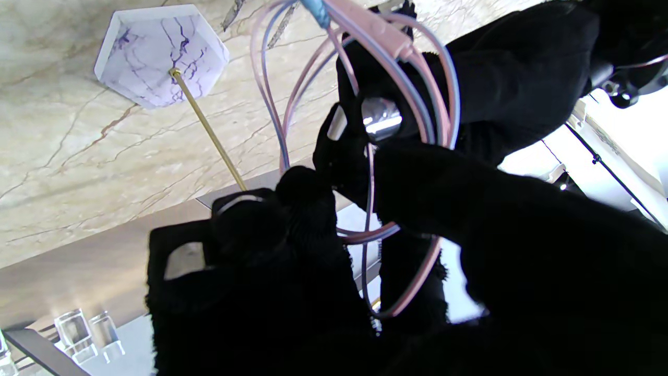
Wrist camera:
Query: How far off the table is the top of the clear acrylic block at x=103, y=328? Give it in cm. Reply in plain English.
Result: Its top is 15.7 cm up.
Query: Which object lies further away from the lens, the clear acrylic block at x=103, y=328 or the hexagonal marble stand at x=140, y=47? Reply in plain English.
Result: The clear acrylic block, by depth.
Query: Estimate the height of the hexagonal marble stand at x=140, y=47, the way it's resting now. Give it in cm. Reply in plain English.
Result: It stands 1.6 cm high.
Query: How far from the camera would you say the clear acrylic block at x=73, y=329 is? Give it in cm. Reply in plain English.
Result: Around 37.1 cm.
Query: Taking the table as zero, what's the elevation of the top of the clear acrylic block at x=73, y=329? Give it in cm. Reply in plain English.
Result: Its top is 14.0 cm up.
